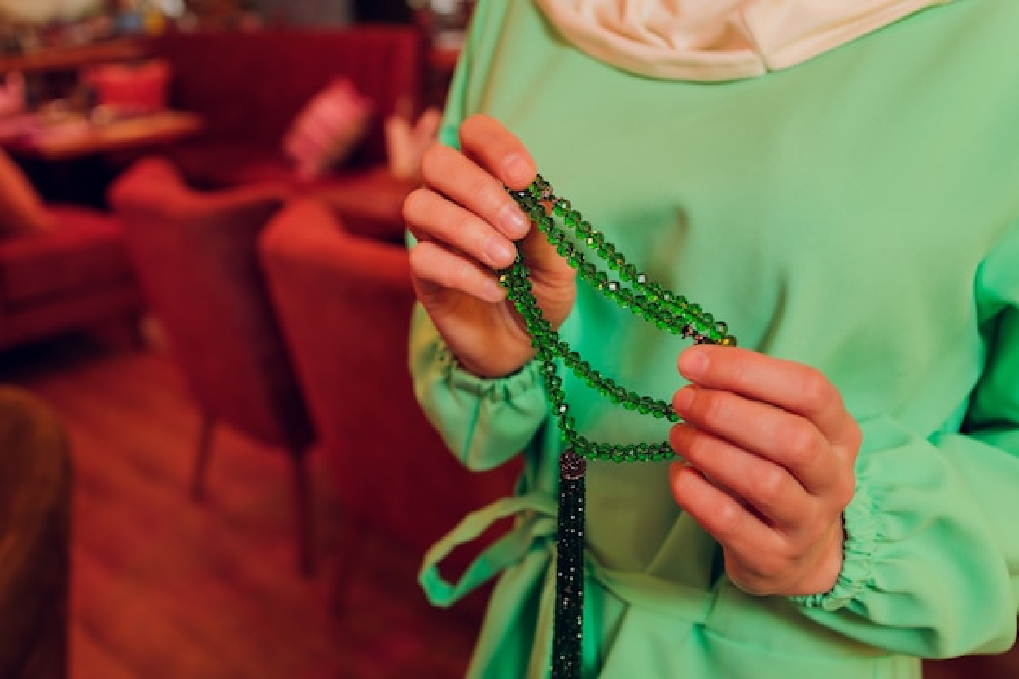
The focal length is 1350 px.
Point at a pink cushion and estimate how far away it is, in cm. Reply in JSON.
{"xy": [328, 129], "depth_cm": 488.1}
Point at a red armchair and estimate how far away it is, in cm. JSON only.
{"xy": [217, 311], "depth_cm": 256.1}
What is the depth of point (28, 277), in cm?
383.3
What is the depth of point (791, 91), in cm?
124.6
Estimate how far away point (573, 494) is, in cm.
124.0
